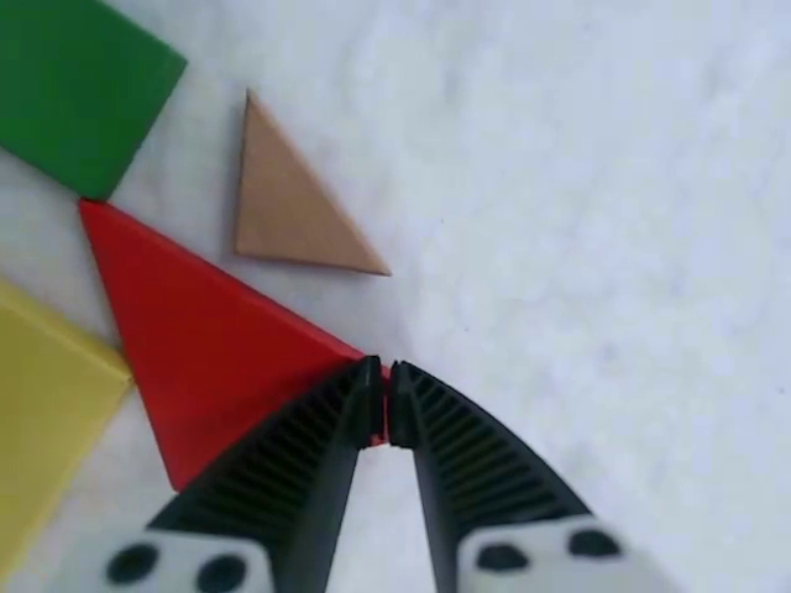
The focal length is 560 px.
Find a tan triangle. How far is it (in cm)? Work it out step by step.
Pixel: (291, 204)
Edge pixels: (232, 249), (320, 181)
Size in pixels = √((320 − 232)² + (249 − 181)²) = 111 px
Real size ≈ 2.4 cm
Distance = focal length × real size / size in pixels = 560 × 2.4 / 111 = 12.1 cm
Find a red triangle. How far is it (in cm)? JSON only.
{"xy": [211, 335], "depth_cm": 12.2}
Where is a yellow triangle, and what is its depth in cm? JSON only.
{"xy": [43, 409], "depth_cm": 12.4}
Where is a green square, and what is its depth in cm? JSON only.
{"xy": [80, 87], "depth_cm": 11.2}
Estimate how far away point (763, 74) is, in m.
0.132
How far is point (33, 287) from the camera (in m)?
0.127
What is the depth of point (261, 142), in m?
0.118
